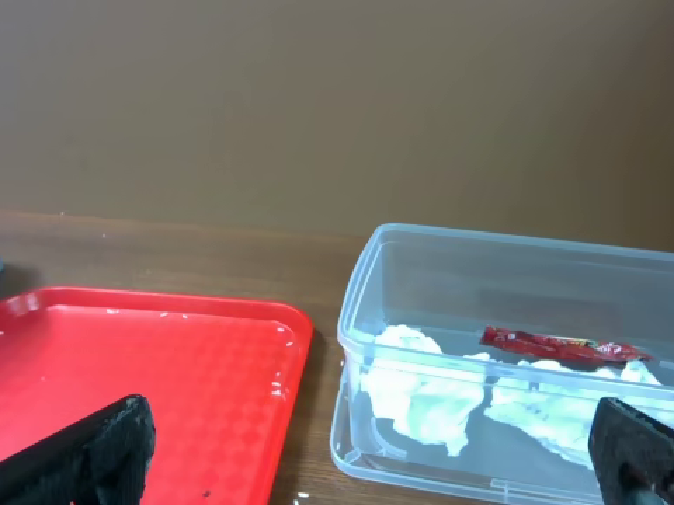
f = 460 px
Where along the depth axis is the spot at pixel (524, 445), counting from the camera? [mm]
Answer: 306 mm
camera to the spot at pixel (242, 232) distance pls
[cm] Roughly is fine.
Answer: 64 cm
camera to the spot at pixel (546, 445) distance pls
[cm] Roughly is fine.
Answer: 30 cm
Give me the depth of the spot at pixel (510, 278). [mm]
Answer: 398 mm
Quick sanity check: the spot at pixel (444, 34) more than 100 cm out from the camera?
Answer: no
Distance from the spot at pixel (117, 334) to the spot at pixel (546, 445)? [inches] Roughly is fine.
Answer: 15 in
